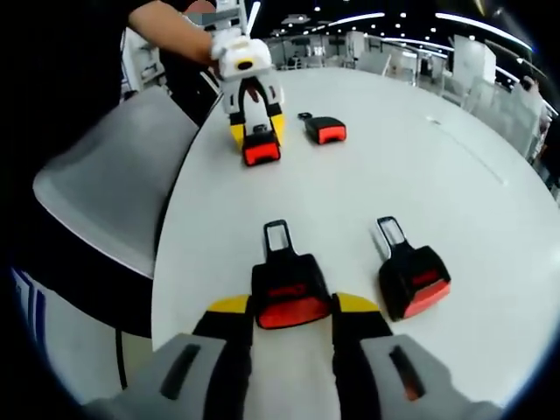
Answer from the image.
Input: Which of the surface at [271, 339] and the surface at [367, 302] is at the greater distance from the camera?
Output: the surface at [271, 339]
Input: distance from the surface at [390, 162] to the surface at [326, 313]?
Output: ~21.7 cm
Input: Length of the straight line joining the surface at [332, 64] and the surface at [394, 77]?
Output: ~192.5 cm
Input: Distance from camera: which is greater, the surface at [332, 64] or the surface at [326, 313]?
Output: the surface at [332, 64]
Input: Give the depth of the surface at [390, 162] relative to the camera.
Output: ~22.2 cm
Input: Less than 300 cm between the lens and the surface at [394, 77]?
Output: no
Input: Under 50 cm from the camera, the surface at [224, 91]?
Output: yes
